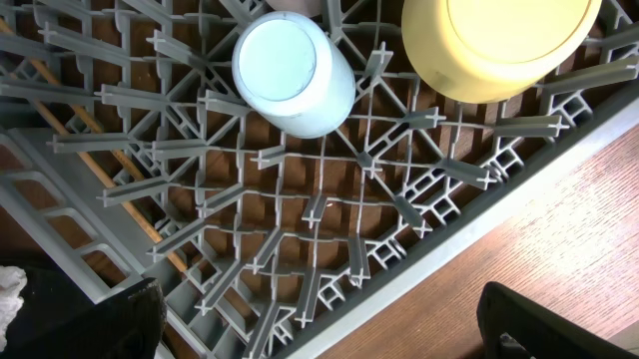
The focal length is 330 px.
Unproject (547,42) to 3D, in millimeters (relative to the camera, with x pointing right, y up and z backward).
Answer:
(139, 82, -193)

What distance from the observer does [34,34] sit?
30.3 cm

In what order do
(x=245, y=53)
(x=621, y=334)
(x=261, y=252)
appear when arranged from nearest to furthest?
(x=245, y=53)
(x=261, y=252)
(x=621, y=334)

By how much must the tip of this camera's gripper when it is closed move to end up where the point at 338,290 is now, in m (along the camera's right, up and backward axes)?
(0.022, -0.074, -0.218)

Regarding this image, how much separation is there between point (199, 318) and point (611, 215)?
39.6 cm

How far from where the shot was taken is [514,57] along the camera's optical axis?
19.7 cm

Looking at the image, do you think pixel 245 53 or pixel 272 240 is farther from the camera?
pixel 272 240

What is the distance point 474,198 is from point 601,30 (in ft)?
0.575

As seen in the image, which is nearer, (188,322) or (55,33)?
(55,33)

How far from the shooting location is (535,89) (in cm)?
28.3

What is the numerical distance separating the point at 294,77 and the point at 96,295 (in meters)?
0.216

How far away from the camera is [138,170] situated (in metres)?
0.311

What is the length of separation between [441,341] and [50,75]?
462mm

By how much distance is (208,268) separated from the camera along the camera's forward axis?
0.327 m

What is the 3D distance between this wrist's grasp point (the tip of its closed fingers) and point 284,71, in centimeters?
12.5

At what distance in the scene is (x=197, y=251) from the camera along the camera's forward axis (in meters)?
0.324

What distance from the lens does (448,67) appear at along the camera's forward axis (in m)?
0.213

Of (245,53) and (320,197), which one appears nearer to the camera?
(245,53)

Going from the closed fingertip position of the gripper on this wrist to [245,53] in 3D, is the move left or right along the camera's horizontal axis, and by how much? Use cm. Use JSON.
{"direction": "left", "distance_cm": 3.9}

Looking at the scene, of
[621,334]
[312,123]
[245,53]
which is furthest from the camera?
[621,334]

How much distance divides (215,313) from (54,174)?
19.1 centimetres

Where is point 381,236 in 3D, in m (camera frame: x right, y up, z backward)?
(0.062, -0.055, -0.306)

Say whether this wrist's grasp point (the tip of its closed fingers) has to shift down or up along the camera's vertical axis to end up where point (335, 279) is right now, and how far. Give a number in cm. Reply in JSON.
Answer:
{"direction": "down", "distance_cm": 6.2}

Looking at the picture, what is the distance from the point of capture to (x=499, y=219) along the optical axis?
28.1 centimetres

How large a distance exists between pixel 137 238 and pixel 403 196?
0.815ft

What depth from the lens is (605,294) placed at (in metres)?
0.311

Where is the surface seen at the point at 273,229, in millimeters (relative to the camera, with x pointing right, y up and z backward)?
(-41, -49, -308)
